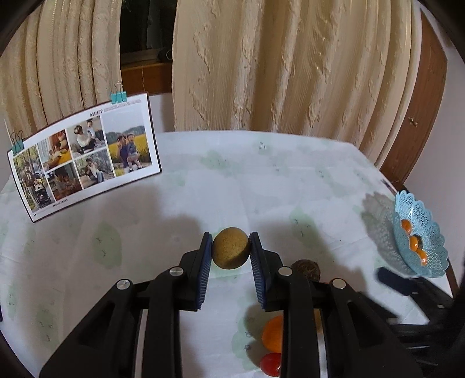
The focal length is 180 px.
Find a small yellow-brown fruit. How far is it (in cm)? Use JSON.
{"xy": [231, 247], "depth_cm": 11.2}
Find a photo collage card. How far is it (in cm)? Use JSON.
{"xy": [104, 147], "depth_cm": 22.6}
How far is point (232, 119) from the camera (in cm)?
53.7
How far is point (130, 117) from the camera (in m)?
0.233
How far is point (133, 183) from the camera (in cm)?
27.5
